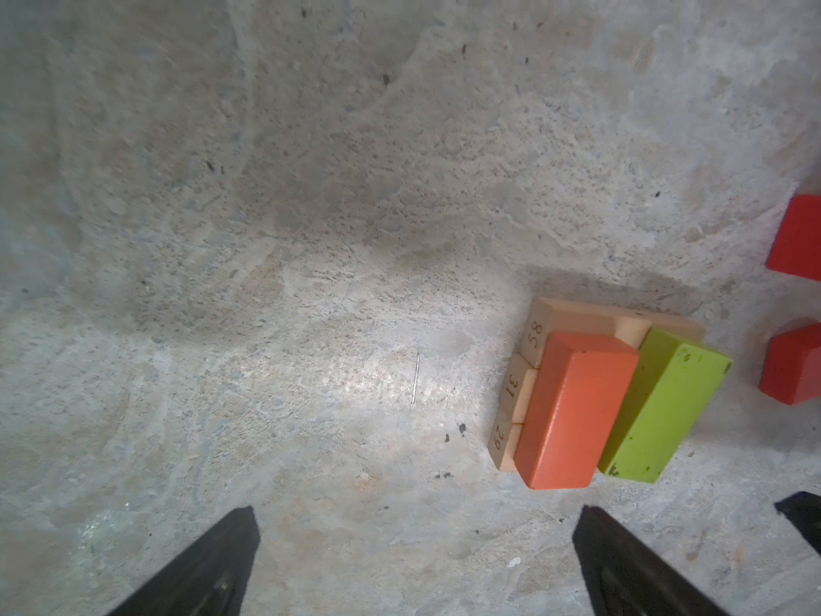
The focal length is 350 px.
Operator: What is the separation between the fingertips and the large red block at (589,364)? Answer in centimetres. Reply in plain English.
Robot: The gap between the jaw tips and the large red block at (589,364) is about 7.9 cm.
